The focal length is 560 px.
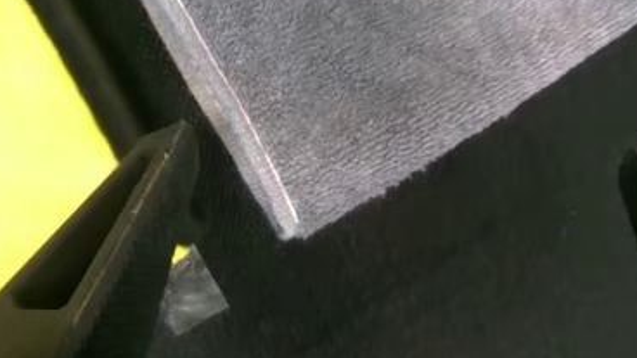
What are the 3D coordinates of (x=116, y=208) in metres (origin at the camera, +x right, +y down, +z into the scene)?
(-0.034, 0.005, 0.097)

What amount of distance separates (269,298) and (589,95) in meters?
0.134

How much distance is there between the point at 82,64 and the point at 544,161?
150mm

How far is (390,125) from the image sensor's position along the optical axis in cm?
16.4

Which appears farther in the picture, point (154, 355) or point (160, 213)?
point (154, 355)

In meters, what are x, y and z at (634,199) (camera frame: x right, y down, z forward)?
(0.063, 0.004, 0.107)

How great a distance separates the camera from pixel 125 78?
0.458ft

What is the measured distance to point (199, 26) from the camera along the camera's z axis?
139 millimetres

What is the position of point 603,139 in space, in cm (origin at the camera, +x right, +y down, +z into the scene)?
(10.7, -1.5, 20.4)

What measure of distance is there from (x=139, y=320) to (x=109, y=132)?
59mm

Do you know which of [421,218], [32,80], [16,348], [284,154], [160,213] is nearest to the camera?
[16,348]

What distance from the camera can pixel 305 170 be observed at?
156 millimetres

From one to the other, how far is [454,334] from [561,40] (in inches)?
4.14

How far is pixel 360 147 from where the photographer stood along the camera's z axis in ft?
0.532

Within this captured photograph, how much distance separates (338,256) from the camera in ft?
0.561

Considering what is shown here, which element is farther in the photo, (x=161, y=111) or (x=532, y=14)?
(x=532, y=14)

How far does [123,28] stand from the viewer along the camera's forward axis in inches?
5.48

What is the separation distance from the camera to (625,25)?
187 mm

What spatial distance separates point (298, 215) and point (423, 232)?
48 mm

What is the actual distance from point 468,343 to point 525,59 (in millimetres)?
99

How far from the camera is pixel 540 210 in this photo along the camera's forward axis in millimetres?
198

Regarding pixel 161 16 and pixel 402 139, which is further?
pixel 402 139

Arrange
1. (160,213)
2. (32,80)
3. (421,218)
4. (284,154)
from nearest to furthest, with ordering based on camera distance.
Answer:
1. (160,213)
2. (32,80)
3. (284,154)
4. (421,218)
